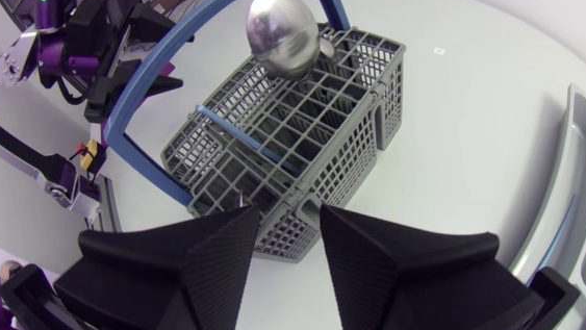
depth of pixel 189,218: 32 centimetres
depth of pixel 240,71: 23 centimetres
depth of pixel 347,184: 22 centimetres
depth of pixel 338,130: 16 centimetres
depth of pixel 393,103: 21 centimetres
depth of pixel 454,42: 29 centimetres
